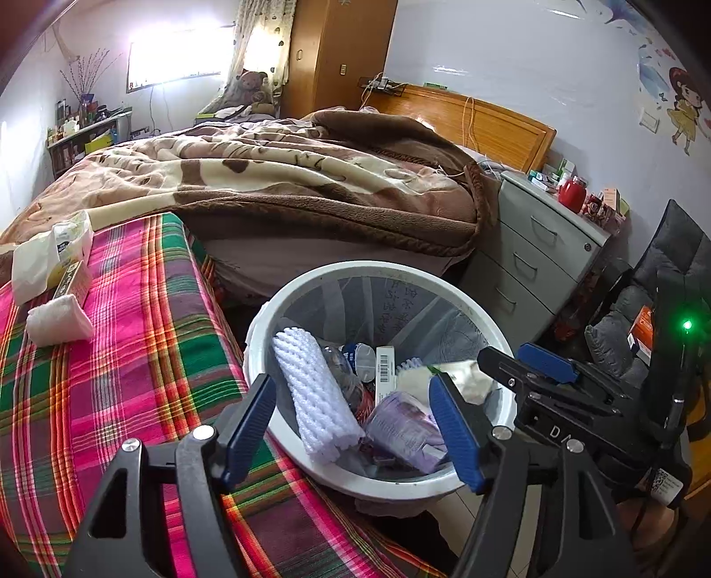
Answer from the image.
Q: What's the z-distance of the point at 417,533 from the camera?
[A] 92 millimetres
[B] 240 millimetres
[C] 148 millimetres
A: [B] 240 millimetres
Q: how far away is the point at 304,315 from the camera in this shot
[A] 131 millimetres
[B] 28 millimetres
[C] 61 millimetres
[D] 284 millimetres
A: [D] 284 millimetres
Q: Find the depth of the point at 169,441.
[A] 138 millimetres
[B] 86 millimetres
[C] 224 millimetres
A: [A] 138 millimetres
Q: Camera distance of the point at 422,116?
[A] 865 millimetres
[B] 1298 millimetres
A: [B] 1298 millimetres
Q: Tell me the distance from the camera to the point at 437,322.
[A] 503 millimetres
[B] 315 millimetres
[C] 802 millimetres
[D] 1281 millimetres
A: [B] 315 millimetres
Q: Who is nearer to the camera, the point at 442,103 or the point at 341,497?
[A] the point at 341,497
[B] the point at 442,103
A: [A] the point at 341,497
